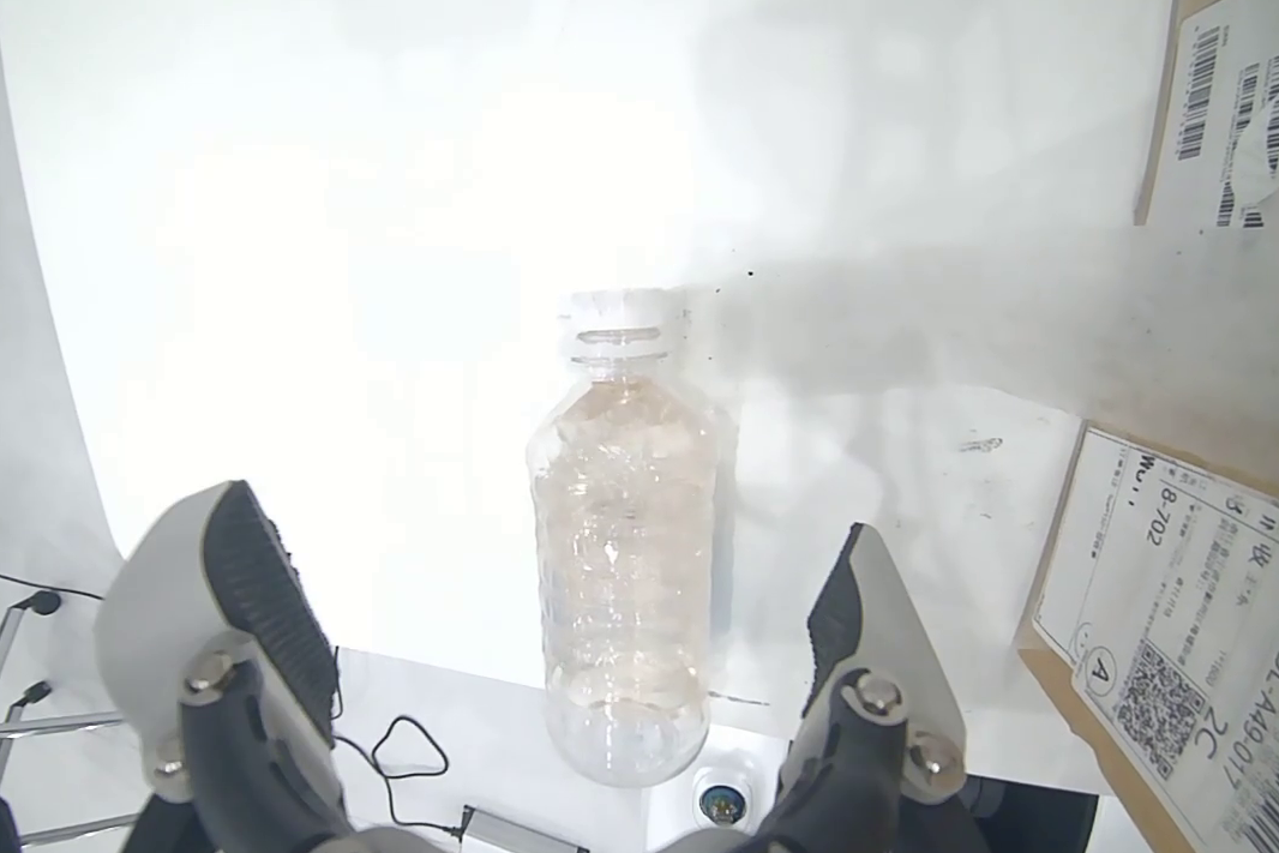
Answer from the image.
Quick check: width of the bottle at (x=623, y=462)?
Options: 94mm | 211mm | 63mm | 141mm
63mm

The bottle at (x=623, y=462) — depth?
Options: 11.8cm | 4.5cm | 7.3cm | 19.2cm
19.2cm

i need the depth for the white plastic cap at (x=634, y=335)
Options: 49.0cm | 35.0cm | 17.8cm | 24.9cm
17.8cm

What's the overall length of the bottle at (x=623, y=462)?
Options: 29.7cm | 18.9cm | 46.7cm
18.9cm

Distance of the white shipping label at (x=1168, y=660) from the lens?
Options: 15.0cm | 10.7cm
15.0cm

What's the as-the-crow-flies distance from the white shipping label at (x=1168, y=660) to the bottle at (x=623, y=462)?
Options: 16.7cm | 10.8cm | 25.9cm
16.7cm

